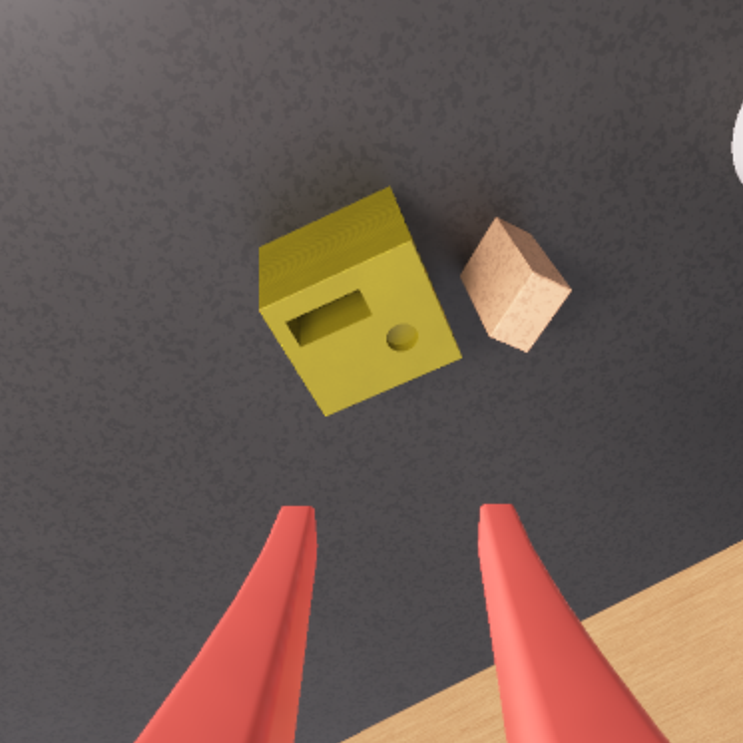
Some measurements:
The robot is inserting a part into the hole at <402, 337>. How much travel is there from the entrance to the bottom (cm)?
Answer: 0.6
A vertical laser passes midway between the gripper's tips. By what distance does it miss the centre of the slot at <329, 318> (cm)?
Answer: 5.3
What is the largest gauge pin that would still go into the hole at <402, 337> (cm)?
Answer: 1.6
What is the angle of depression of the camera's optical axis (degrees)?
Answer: 55
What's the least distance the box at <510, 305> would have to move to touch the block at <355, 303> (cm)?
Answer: 1.6
